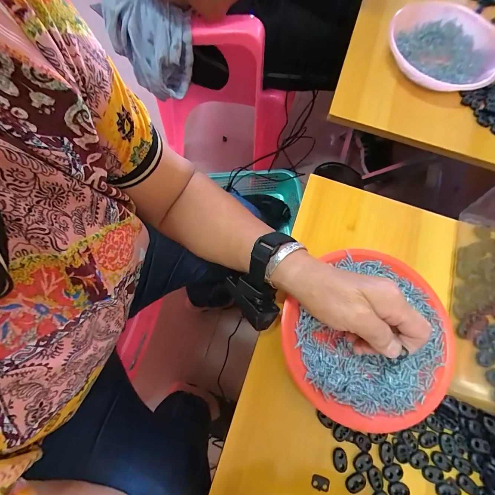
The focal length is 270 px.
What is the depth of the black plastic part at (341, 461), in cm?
29.1
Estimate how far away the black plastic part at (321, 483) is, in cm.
28.8
